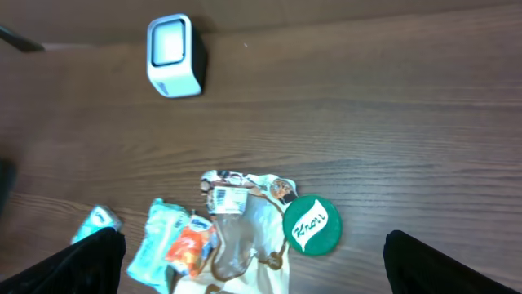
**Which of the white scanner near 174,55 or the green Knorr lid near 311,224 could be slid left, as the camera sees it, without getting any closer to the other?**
The white scanner

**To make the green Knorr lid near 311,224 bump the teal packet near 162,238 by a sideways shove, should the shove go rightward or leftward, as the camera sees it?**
Leftward

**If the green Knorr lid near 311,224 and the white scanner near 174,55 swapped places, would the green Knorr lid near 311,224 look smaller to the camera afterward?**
Yes

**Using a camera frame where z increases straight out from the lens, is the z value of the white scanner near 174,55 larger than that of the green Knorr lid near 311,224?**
Yes

